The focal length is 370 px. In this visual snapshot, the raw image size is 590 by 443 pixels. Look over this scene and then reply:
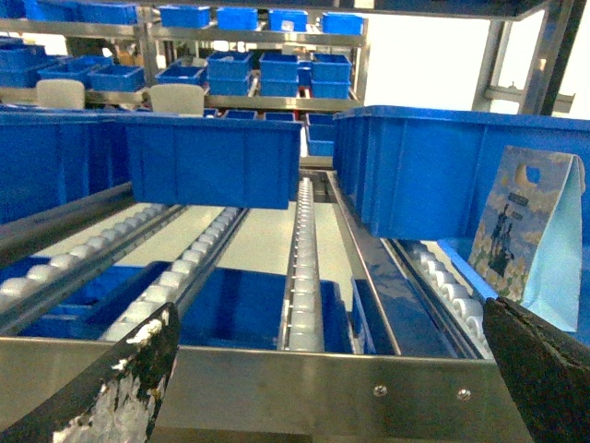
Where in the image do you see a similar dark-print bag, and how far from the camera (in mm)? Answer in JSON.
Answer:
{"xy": [530, 235], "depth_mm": 323}

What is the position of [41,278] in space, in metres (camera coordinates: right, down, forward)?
(-0.288, 0.055, 0.406)

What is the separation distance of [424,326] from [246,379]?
15.1 cm

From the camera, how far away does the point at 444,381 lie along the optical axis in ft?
0.809

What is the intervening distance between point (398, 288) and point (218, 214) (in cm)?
51.3

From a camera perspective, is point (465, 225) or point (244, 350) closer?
point (244, 350)

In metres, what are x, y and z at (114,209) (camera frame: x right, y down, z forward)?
(-0.362, -0.037, 0.710)

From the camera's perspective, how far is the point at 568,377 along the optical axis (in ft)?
0.245

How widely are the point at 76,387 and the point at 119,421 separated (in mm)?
11

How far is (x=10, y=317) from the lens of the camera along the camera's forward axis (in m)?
0.354

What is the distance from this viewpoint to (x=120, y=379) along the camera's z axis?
7.2 cm

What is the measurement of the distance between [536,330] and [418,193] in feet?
1.365

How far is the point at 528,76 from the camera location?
921mm

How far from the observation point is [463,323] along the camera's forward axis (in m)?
0.349

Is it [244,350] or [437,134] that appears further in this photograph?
[437,134]

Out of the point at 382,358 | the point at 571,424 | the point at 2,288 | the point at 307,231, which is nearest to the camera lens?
the point at 571,424

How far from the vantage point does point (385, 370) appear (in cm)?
24.6

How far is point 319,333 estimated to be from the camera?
0.322 meters
